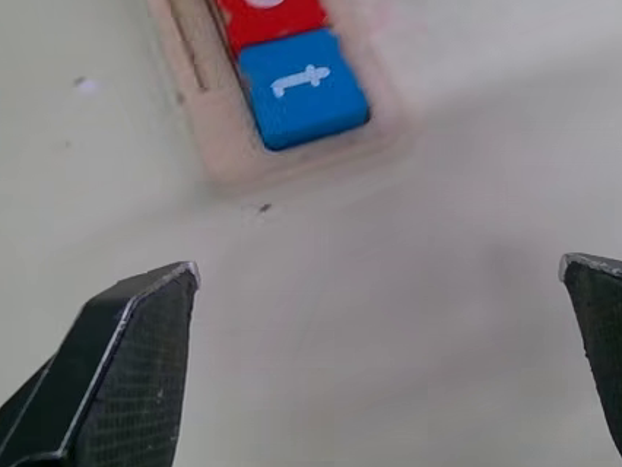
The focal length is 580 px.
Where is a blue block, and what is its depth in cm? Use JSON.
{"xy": [302, 89], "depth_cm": 17.0}
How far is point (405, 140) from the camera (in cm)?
16.8
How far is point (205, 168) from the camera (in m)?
0.165
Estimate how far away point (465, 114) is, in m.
0.173
